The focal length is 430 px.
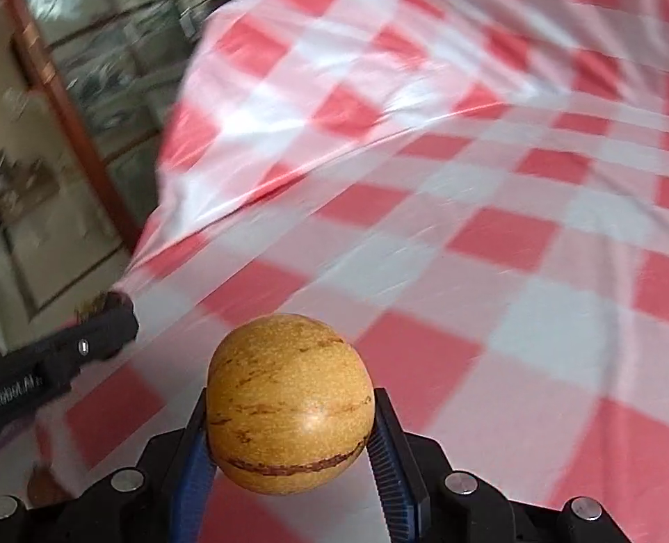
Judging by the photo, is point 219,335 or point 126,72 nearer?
point 219,335

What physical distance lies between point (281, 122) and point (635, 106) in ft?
1.276

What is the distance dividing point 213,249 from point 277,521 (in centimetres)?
22.4

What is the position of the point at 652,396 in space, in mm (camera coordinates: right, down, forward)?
(133, 48, 136)

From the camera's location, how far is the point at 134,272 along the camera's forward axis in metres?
0.325

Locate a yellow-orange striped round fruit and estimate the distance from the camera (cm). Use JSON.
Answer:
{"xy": [289, 401], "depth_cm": 9.1}

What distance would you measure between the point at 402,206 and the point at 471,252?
2.99 inches

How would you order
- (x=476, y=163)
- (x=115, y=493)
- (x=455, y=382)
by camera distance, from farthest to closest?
(x=476, y=163) > (x=455, y=382) > (x=115, y=493)

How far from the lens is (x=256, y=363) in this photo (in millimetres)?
97

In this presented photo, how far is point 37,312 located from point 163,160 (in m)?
1.917

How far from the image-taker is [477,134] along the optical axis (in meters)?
0.375

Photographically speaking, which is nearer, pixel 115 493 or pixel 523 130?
pixel 115 493

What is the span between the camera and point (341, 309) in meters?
0.230

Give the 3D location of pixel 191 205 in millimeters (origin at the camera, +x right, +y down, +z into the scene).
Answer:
(-115, -55, 333)

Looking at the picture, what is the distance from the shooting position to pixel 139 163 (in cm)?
149.4

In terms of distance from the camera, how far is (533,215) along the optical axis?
0.834 feet

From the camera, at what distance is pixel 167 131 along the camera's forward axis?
0.335 metres

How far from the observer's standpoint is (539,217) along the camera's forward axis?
0.824 ft
